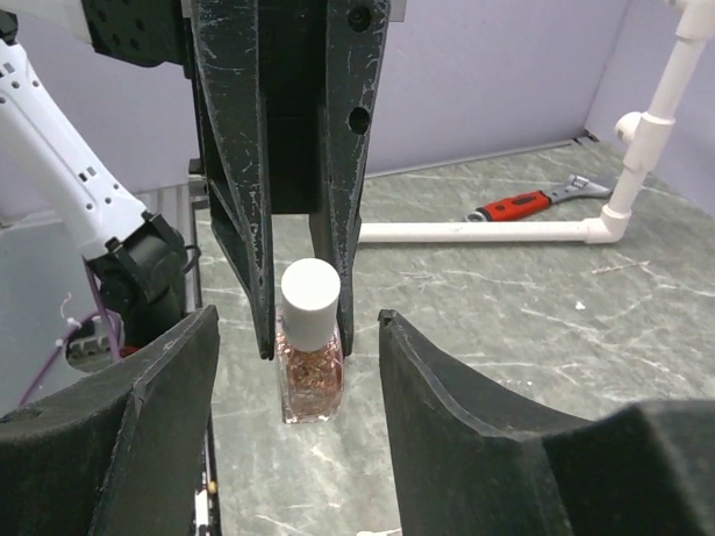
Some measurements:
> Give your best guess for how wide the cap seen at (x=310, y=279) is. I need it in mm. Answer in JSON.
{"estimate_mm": 14}
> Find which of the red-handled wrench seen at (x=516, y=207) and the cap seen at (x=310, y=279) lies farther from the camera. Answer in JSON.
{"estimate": "red-handled wrench"}
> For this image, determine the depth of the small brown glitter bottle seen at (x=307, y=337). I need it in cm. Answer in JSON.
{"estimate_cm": 14.4}
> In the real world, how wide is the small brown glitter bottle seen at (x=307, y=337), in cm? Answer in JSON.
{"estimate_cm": 2.0}
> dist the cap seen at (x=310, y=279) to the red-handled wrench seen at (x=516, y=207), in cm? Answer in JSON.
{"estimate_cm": 64.9}
